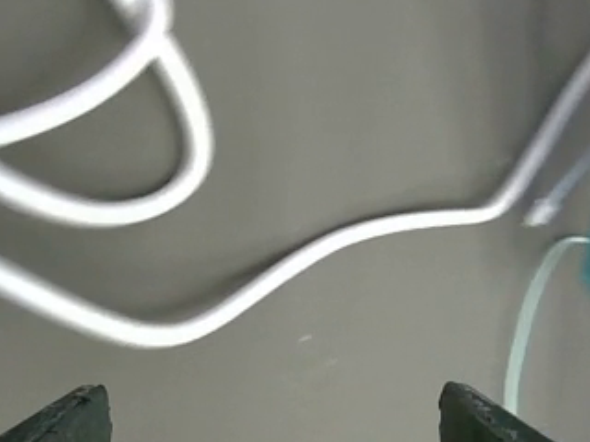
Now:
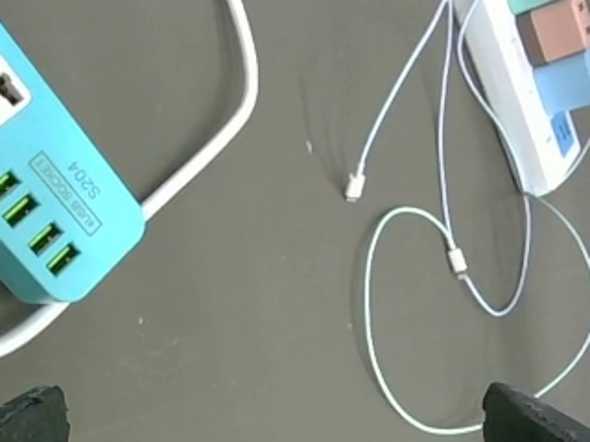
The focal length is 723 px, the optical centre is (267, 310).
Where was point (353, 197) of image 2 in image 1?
[533, 223]
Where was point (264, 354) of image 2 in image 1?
[412, 383]
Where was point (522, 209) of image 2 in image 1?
out of view
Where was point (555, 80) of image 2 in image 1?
out of view
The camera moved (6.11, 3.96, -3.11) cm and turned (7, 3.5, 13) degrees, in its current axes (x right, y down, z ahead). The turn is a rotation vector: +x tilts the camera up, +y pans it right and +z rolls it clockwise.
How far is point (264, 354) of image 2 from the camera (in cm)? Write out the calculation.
In image 1: (412, 383)
Lens distortion: small
With the camera's turn undone = (412, 383) rotated by (-7, -3.5, -13) degrees = (392, 442)
Shift in x = 392 − 264 = 128 px
Pixels from centre = 392 − 267 = 125 px
Depth = (focal length × move right − pixels from centre × move ahead) / shift = (723 × 6.11 − 125 × (-3.11)) / 128 = (4417.53 − (-388.75)) / 128 = 4806.28 / 128 = 37.5 cm
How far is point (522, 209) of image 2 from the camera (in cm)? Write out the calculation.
In image 1: out of view, so can't triangulate
Estimated depth ≈ 60.1 cm
